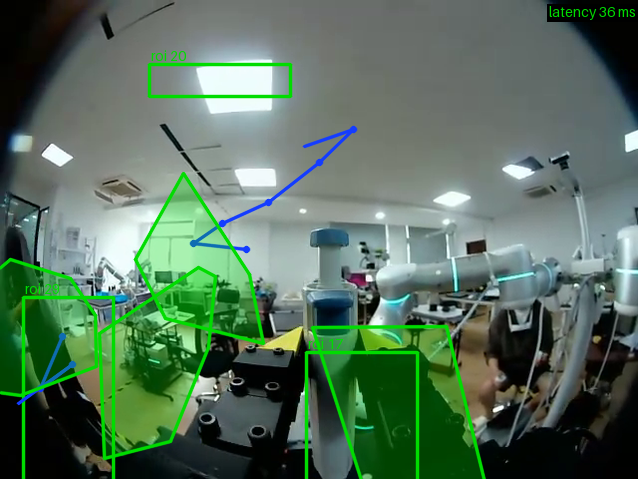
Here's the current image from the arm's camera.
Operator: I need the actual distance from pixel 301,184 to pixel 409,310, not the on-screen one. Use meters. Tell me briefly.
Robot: About 3.19 metres apart.
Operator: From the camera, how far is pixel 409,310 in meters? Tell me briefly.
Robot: It's about 0.61 metres away.
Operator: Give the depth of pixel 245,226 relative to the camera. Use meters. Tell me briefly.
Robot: Around 5.03 metres.
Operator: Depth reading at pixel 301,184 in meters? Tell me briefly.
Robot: It's roughly 3.44 metres from the lens.
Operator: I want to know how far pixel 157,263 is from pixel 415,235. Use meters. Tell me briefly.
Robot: Estimated: 7.61 metres.
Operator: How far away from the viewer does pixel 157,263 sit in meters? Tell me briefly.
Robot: Looks like 4.44 metres.
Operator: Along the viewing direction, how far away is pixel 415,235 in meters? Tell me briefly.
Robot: Maybe 6.13 metres.
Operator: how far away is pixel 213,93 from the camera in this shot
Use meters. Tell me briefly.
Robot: I'd say 1.14 metres.
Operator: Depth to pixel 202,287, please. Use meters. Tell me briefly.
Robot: Estimated at 4.23 metres.
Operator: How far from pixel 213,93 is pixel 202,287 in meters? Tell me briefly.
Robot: I'd say 4.25 metres.
